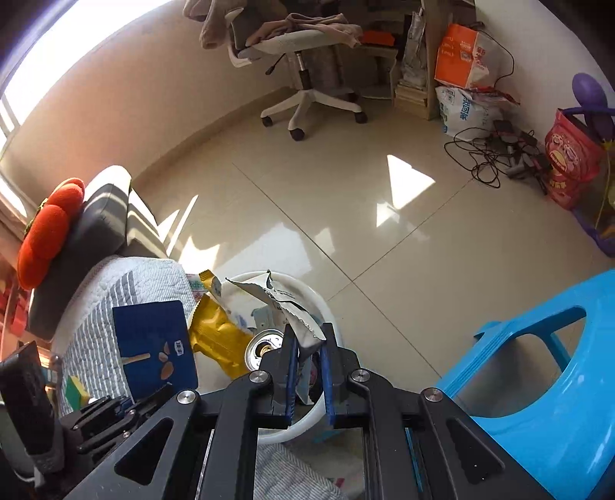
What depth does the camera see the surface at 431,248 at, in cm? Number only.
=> 57.0
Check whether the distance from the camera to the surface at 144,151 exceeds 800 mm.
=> yes
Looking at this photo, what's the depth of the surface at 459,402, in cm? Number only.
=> 37.4
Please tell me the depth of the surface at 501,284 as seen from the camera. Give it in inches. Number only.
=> 18.6
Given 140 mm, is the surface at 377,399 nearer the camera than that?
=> yes
